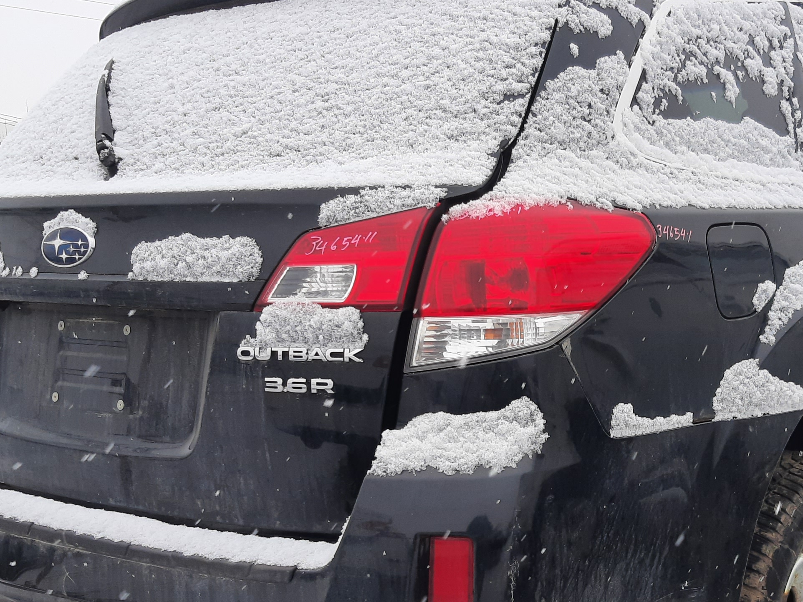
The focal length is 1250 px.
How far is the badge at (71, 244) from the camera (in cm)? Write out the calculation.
Opposite edges: (41, 245), (94, 245)
Real size ≈ 8.5 cm
Apparent size = 94 - 41 = 53 px
Depth = focal length · real size / apparent size = 1250 · 8.5 / 53 = 200.5 cm
